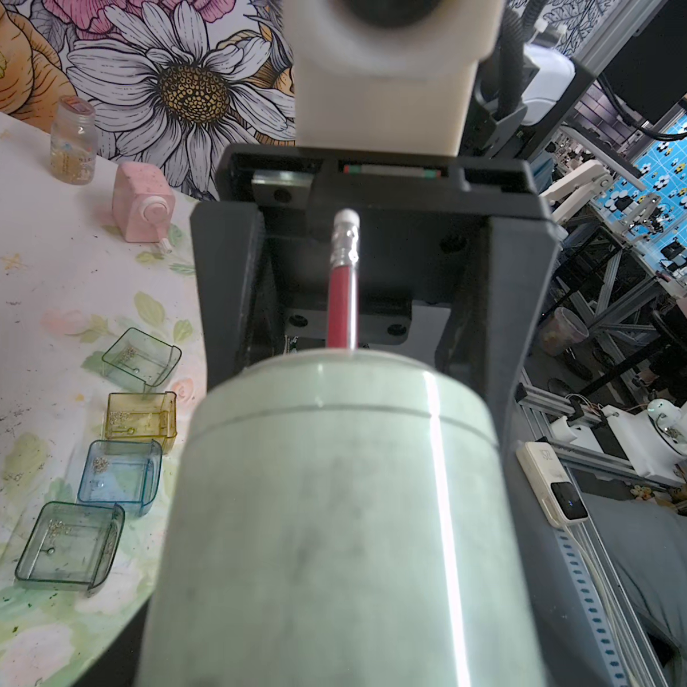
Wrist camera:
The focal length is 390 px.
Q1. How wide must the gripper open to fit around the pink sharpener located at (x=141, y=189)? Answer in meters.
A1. Approx. 0.082 m.

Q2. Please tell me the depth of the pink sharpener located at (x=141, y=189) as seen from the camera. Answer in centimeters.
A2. Approx. 47.9 cm.

